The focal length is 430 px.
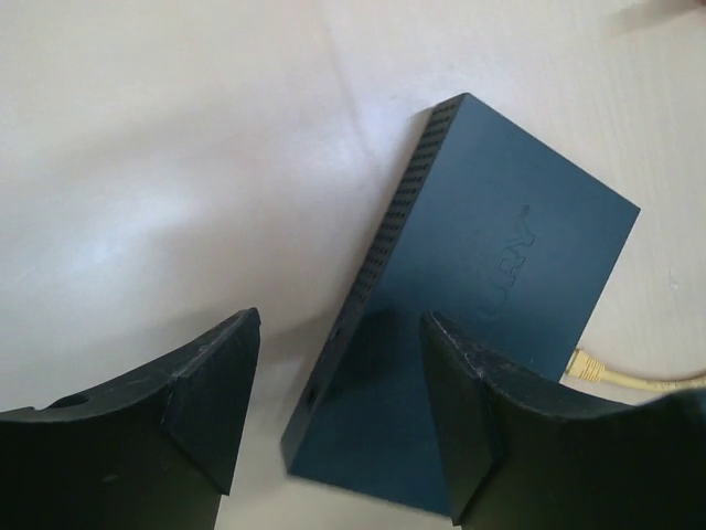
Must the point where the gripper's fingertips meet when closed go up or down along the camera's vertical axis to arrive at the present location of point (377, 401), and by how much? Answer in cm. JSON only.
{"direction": "down", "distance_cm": 3.5}

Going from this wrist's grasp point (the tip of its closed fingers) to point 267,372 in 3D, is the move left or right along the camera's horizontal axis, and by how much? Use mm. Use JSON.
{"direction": "left", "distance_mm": 32}

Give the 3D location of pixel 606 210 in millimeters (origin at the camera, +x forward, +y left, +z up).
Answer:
(185, -108, 26)

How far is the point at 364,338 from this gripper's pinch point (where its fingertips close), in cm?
2.0

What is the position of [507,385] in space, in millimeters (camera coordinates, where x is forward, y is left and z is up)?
(81, -29, -22)

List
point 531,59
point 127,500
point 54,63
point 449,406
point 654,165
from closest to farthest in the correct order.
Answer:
point 127,500
point 449,406
point 54,63
point 531,59
point 654,165

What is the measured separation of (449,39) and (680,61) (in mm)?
125

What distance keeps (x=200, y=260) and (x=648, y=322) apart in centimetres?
23.3

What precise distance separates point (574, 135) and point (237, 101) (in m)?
0.153

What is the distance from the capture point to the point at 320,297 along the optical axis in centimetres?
18.3

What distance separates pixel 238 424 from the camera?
12.8 centimetres

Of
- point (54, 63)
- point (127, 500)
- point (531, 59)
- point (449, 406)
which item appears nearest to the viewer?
point (127, 500)

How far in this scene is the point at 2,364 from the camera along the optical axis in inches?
6.16

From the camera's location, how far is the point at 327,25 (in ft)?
0.545

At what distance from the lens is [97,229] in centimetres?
15.7

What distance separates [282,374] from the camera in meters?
0.185

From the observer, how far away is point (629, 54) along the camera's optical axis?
0.203 m

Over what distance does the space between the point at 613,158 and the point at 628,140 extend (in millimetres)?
12

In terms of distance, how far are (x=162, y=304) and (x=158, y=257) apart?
1.8 centimetres

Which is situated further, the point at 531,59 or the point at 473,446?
the point at 531,59

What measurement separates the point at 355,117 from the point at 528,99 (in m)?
0.082

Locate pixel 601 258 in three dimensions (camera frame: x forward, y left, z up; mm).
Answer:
(188, -108, 5)

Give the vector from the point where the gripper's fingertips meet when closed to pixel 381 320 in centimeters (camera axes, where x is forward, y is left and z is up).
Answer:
(1.6, -1.5, -0.3)

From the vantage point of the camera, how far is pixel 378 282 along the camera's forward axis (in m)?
0.163

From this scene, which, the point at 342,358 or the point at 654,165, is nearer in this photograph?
the point at 342,358

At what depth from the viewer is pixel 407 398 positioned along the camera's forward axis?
17.4cm

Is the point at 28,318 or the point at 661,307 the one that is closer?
the point at 28,318
